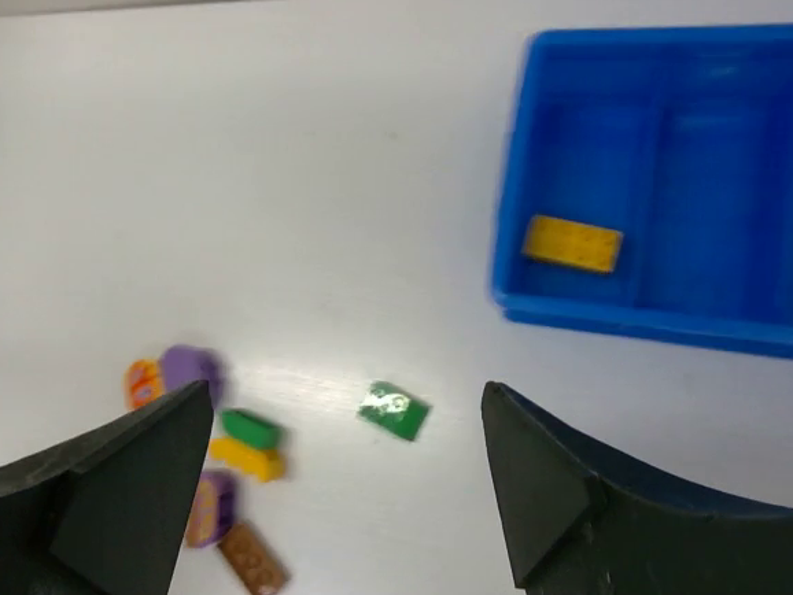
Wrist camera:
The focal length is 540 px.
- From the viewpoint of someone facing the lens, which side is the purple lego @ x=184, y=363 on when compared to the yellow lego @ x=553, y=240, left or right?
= right
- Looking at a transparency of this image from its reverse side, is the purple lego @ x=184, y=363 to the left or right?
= right
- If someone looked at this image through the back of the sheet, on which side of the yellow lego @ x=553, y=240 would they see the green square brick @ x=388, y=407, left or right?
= right
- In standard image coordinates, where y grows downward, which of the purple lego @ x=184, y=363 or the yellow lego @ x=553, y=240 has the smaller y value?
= the yellow lego
